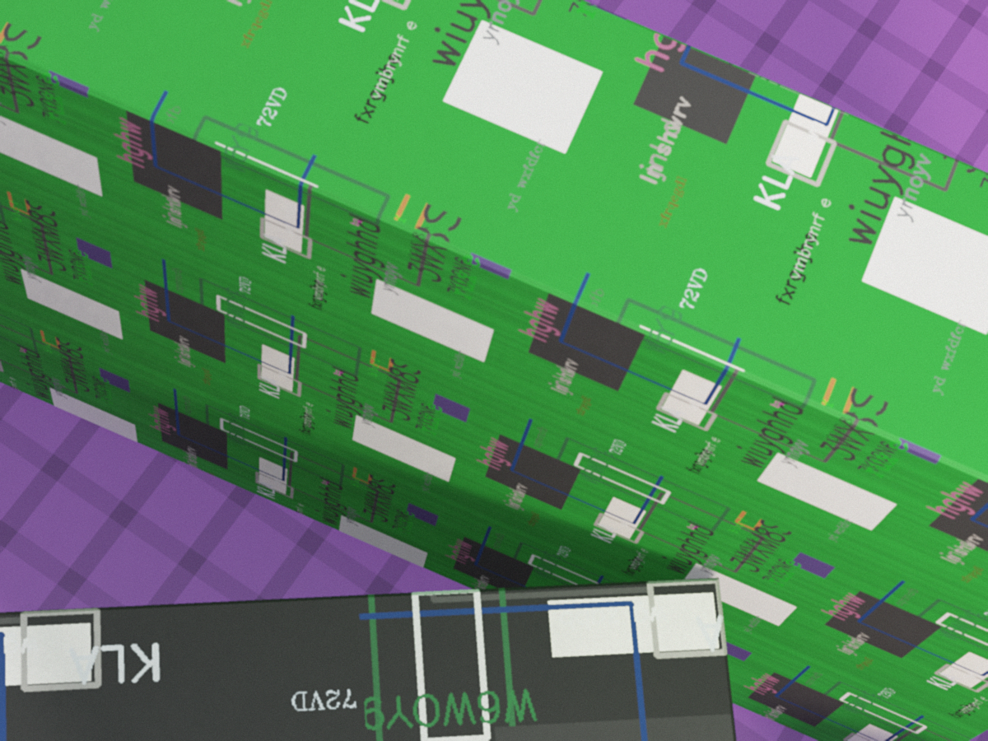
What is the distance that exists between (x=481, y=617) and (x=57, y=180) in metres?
0.122

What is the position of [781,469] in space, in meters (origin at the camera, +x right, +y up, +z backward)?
(0.051, -0.018, -0.409)

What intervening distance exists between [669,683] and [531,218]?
0.404ft

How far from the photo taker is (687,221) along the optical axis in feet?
1.268

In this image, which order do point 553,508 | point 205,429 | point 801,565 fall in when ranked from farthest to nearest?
point 205,429 → point 553,508 → point 801,565

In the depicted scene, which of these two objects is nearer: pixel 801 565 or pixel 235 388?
pixel 801 565

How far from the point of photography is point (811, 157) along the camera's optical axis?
39.3cm

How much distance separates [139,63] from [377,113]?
1.61 inches

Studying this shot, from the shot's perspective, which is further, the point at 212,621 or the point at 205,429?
the point at 205,429

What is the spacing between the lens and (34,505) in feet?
1.834

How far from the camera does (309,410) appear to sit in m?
0.488

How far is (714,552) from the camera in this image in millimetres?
464

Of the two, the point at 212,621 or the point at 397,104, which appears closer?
the point at 397,104

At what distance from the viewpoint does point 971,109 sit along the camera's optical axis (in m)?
0.622

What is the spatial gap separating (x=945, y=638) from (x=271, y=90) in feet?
0.577

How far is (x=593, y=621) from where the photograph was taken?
1.531ft

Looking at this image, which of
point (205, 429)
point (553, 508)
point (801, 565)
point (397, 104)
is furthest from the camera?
point (205, 429)

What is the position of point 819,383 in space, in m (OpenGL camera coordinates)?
(0.054, -0.002, -0.379)

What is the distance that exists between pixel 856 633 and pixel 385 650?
98mm

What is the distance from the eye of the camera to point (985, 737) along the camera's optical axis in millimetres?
564

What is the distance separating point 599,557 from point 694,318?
0.128m

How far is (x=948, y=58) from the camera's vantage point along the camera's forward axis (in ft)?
2.056

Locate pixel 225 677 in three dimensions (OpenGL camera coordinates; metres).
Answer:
(-0.053, -0.061, -0.455)
